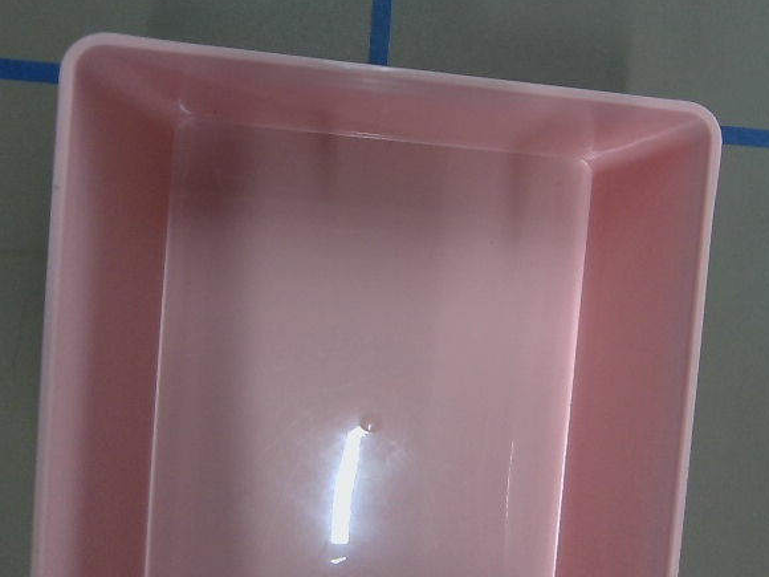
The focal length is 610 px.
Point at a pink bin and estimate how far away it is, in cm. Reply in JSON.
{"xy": [373, 330], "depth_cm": 32.8}
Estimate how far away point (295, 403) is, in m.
0.33
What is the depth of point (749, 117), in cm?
35.0
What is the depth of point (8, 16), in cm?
30.1
